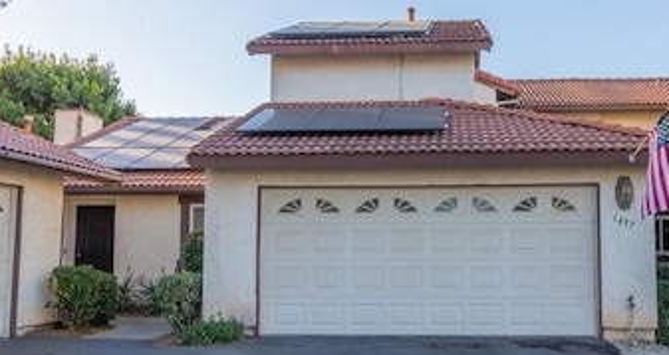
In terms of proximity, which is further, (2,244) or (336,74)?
(336,74)

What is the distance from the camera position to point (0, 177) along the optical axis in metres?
12.4

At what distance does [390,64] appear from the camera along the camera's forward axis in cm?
1558

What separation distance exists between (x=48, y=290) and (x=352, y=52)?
7129mm

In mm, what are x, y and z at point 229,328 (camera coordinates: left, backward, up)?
(1547, -11661, -2243)

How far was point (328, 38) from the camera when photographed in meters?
15.6

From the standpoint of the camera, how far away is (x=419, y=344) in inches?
434

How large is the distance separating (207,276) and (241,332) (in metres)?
1.04

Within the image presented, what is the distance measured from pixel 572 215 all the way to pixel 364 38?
20.1ft

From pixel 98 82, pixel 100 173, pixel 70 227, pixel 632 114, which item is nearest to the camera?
pixel 100 173

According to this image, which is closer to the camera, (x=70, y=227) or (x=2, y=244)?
(x=2, y=244)

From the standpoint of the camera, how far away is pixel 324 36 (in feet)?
51.6

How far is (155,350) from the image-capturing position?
11191mm

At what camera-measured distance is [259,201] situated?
12.3m

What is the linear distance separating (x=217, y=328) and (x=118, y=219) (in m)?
6.44

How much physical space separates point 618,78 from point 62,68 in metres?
23.7

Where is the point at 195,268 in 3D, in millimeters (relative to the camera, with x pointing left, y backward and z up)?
(2496, -14148, -1638)

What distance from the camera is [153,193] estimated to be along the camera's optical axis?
16725 millimetres

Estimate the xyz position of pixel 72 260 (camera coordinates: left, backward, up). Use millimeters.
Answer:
(5677, -17290, -1779)

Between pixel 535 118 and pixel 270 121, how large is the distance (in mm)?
4690

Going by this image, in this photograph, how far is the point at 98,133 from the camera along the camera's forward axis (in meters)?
20.8

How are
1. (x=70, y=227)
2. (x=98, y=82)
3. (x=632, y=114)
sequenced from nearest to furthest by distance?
1. (x=70, y=227)
2. (x=632, y=114)
3. (x=98, y=82)

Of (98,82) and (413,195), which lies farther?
(98,82)
